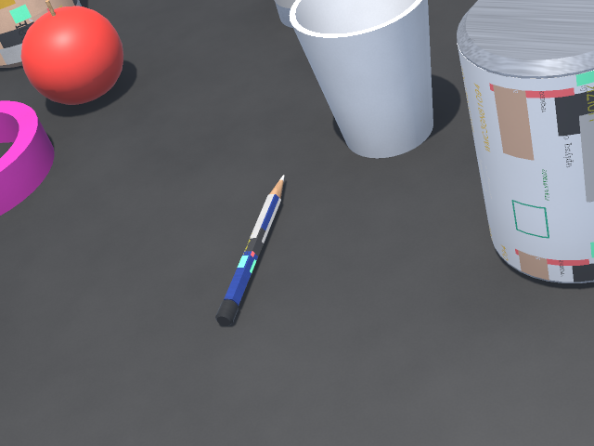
- Give the 3D distance separating the cup @ (371, 69) and the point at (19, 182).
1. 22.5 cm
2. 46.7 cm
- 1
- Give the 3D distance separating the point at (275, 221) and the pencil @ (250, 257).
1. 3.5 cm
2. 1.6 cm
3. 7.5 cm
- 1
- Give the 3D distance separating the point at (118, 19) and the point at (487, 136).
1. 25.1 cm
2. 41.9 cm
- 2
